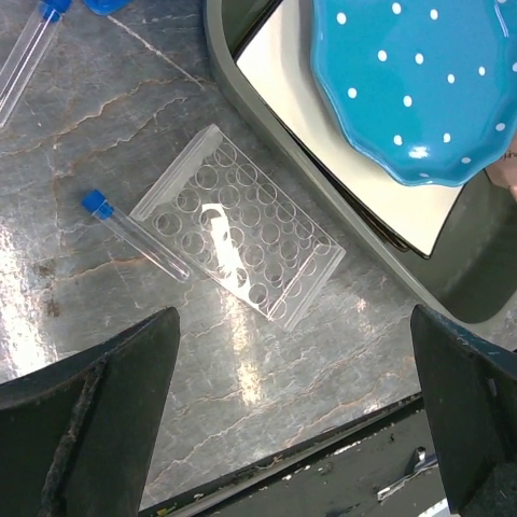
Seen from the wrist camera, if the blue cap at (95, 201) were carried over to a box held by the gripper, which way would the blue cap at (95, 201) move, left or right?
Answer:
Right
Imagine wiping the image blank with a sideways stroke beginning at the left border. Does the blue cap at (95, 201) vanish ahead of the centre point?
Answer:
Yes
